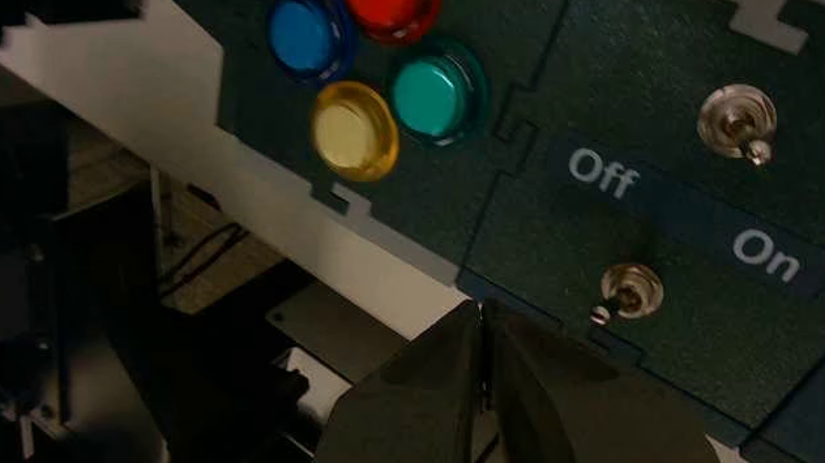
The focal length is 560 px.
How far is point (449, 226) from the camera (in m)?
0.182
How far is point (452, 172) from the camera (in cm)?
17.5
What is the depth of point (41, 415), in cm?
32.7
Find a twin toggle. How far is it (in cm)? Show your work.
Position in the image: (738, 121)
Edges: (730, 158), (743, 84)
Size in the image = sqrt((743 - 730)**2 + (158 - 84)**2) = 75 px
Actual size ~ 1.8 cm
Distance from the camera = focal length * actual size / size in the image = 560 * 1.8 / 75 = 13.4 cm
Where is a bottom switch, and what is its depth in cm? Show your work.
Position in the image: (631, 292)
Edges: (619, 265), (630, 318)
Size in the image = sqrt((630 - 619)**2 + (318 - 265)**2) = 54 px
Actual size ~ 1.6 cm
Distance from the camera = focal length * actual size / size in the image = 560 * 1.6 / 54 = 16.6 cm
